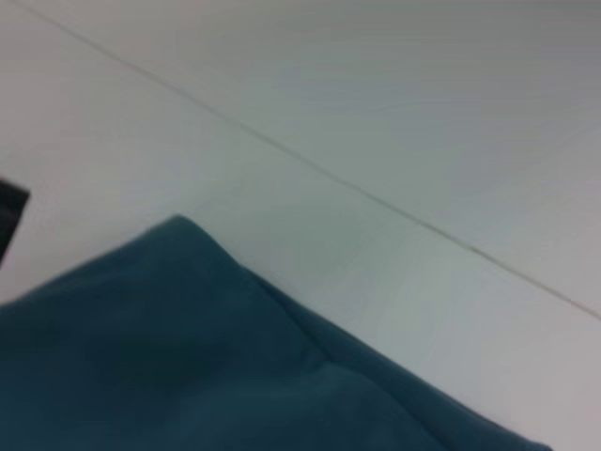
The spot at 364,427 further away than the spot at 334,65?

No.

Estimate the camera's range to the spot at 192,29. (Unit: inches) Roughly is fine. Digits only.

23

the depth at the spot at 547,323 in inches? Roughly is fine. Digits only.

12

